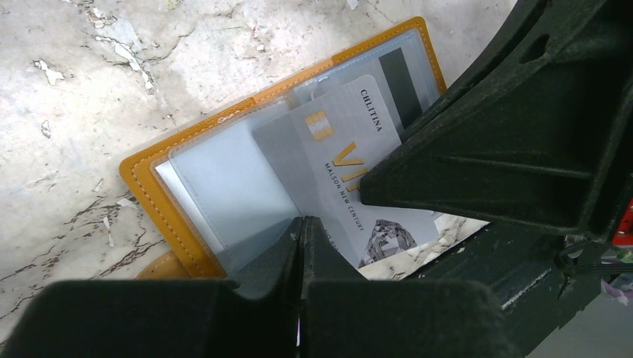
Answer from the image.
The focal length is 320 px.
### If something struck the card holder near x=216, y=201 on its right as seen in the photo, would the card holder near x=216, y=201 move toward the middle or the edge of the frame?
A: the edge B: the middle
A

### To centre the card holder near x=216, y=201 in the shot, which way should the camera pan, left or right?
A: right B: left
B

